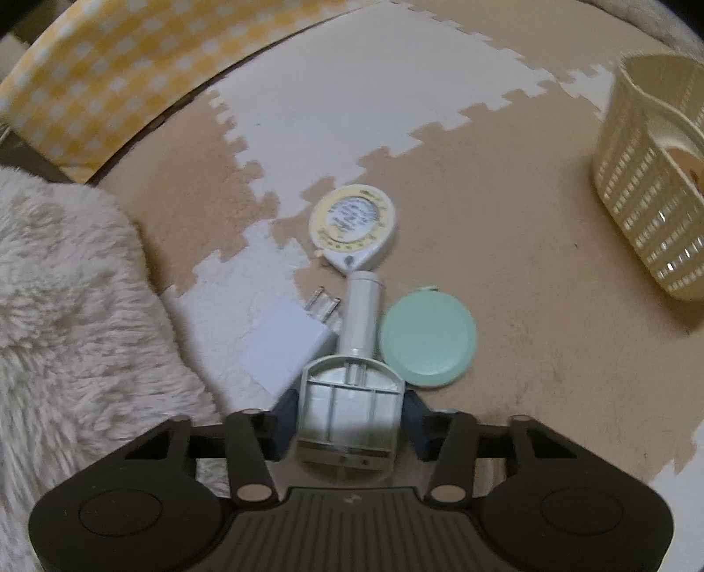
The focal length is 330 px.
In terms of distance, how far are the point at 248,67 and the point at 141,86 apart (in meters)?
0.14

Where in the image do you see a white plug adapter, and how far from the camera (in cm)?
[290, 347], 16.7 cm

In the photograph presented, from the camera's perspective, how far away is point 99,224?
0.16 metres

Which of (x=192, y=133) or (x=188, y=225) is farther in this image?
(x=192, y=133)

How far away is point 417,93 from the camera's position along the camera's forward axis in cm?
22.6

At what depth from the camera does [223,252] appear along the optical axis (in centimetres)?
22.5

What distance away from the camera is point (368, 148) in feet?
0.72

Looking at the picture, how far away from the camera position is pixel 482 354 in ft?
0.54

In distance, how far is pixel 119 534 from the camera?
0.127ft

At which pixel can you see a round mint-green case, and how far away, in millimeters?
(429, 336), 162 millimeters

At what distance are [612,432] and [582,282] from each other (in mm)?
89

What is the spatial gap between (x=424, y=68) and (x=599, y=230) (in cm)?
21.1

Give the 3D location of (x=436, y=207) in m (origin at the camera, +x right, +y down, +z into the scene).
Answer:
(0.053, -0.071, 0.193)

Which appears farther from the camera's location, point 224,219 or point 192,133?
point 192,133

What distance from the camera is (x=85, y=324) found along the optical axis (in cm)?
12.1

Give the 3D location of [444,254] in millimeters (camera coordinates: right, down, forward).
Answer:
(54, -39, 184)

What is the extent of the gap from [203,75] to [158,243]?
0.25 m

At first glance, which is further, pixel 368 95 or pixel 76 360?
pixel 368 95

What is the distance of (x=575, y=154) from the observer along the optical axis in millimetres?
177
